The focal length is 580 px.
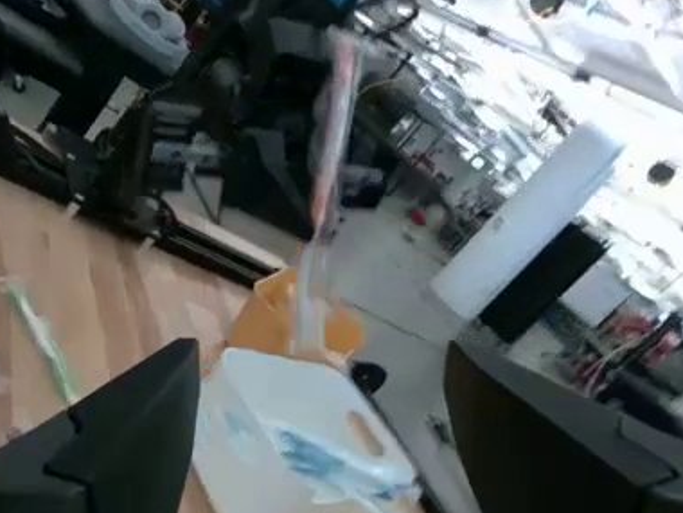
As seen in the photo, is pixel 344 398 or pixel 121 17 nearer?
pixel 344 398

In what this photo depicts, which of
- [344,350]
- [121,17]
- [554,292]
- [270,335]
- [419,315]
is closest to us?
[270,335]

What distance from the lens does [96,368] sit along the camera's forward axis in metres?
0.47

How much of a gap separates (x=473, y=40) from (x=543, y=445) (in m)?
5.43

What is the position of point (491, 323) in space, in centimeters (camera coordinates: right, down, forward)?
(157.4, 71.3, 647.5)

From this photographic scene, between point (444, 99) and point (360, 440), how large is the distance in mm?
5000

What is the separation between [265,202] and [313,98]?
81 millimetres

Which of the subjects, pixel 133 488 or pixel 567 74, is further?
pixel 567 74

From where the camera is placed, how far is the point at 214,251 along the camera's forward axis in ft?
2.78

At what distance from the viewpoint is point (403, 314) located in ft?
17.12

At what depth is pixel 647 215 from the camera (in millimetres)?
4665

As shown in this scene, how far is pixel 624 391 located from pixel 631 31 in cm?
254.1

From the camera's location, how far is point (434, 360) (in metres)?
4.85

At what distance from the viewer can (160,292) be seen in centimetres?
66.5

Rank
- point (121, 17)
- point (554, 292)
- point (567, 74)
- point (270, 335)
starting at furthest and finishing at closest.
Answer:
point (554, 292), point (567, 74), point (121, 17), point (270, 335)

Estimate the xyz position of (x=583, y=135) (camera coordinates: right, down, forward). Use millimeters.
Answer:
(1943, -979, 5034)

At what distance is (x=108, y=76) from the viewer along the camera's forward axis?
97.7 cm

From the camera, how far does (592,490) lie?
0.07m

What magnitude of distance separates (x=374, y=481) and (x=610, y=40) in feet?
15.71

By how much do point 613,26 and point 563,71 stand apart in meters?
0.56

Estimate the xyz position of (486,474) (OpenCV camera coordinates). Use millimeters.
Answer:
(22, 34, 93)

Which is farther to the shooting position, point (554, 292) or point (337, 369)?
point (554, 292)

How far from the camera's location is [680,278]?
14.932 feet
